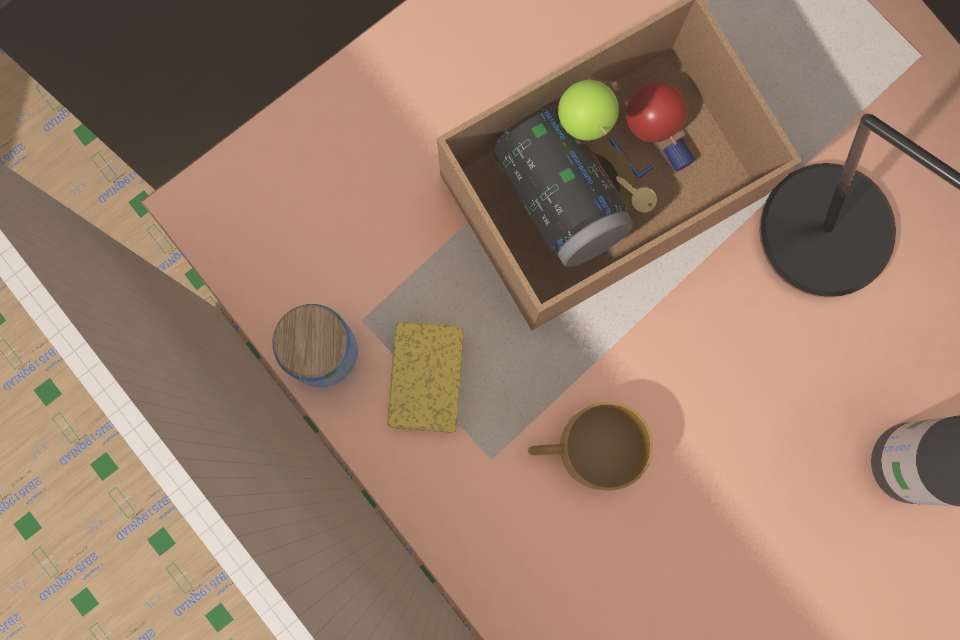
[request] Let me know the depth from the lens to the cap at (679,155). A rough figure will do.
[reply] approx. 1.5 metres
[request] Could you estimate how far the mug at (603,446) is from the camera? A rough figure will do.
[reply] approx. 1.5 metres
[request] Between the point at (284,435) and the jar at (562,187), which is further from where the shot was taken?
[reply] the point at (284,435)
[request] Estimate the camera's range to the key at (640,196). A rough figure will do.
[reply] approx. 1.5 metres
